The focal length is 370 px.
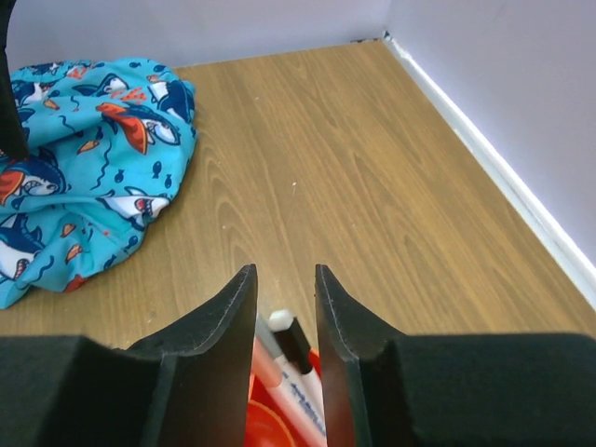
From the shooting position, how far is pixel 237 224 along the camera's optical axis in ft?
1.245

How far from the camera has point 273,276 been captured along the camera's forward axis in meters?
0.350

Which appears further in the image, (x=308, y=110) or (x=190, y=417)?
(x=308, y=110)

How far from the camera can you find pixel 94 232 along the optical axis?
1.070ft

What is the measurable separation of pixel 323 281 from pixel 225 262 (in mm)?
248

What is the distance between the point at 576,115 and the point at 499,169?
10.0cm

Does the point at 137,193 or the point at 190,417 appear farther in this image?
the point at 137,193

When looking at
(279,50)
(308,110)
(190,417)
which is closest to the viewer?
(190,417)

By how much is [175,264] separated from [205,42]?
0.381m

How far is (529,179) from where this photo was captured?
0.436 meters

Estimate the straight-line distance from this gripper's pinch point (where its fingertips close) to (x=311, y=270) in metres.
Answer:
0.208

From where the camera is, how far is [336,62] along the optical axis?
1.808 ft

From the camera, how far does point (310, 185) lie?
41.4 cm

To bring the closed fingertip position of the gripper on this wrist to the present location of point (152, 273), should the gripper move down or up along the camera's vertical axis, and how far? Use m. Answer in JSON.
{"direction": "down", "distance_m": 0.025}

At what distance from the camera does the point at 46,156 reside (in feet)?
1.188

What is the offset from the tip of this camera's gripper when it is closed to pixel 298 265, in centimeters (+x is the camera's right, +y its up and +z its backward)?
(0.4, -2.0, -20.8)

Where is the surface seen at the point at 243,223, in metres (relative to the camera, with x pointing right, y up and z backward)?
(-0.059, 0.002, -0.381)

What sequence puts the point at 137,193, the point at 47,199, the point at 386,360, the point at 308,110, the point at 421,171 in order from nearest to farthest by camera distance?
1. the point at 386,360
2. the point at 47,199
3. the point at 137,193
4. the point at 421,171
5. the point at 308,110

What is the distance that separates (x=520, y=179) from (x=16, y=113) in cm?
51.6

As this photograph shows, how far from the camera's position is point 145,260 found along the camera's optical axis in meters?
0.351

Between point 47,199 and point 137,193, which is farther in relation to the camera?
point 137,193

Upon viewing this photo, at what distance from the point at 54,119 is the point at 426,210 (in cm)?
38.7

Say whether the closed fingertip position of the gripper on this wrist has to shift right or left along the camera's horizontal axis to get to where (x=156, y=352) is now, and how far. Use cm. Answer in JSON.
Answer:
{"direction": "left", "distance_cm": 2.0}

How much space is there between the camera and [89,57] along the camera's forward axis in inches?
20.42

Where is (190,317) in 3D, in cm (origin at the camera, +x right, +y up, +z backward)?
(-2.8, -2.3, -9.4)

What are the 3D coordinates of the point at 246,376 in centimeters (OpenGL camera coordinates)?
(-1.7, -4.7, -11.3)

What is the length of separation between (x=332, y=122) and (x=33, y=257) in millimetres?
361
